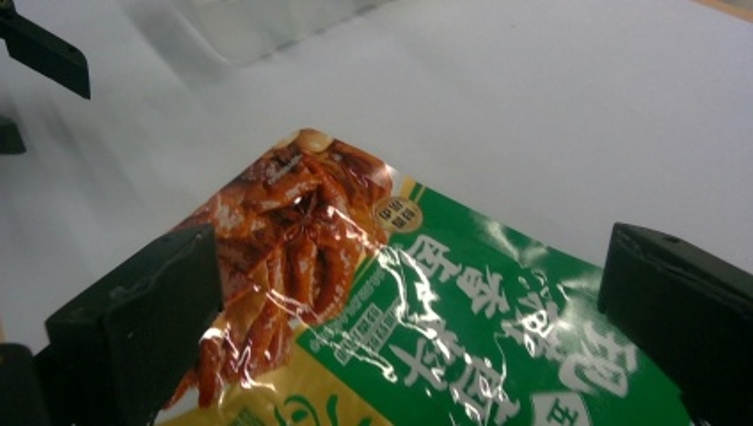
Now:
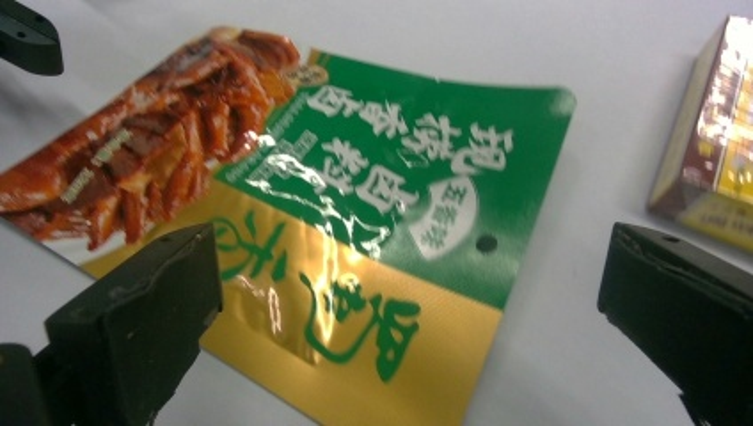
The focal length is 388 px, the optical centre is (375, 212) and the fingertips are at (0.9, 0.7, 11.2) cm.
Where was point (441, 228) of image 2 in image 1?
out of view
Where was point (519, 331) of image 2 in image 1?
out of view
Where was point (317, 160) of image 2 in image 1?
[408, 339]
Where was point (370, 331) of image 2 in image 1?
out of view
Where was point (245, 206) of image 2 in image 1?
[328, 388]
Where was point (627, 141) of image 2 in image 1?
out of view
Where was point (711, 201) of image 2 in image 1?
out of view
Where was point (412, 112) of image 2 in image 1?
[515, 287]
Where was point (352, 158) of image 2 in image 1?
[447, 343]
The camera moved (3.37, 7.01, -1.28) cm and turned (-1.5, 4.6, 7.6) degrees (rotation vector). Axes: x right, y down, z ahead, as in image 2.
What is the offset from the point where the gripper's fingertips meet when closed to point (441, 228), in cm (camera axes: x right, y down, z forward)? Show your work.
Match in image 1: out of view, so can't triangulate
Depth: about 15.4 cm
Right of the camera = (x - centre x) * depth / focal length = (441 - 375) * 15.4 / 388 = 2.6 cm
Down from the camera = (y - centre y) * depth / focal length = (228 - 212) * 15.4 / 388 = 0.6 cm
Offset = (right, down, depth) - fingertips = (2.6, 0.6, 15.4) - (0.9, 0.7, 11.2) = (1.7, -0.1, 4.2) cm
Would closing now pinch that exact spot? no
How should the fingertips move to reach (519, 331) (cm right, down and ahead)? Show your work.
Match in image 1: out of view, so can't triangulate
Depth: about 13.9 cm
Right of the camera = (x - centre x) * depth / focal length = (519 - 375) * 13.9 / 388 = 5.2 cm
Down from the camera = (y - centre y) * depth / focal length = (331 - 212) * 13.9 / 388 = 4.3 cm
Offset = (right, down, depth) - fingertips = (5.2, 4.3, 13.9) - (0.9, 0.7, 11.2) = (4.3, 3.6, 2.7) cm
Would closing now pinch that exact spot? no
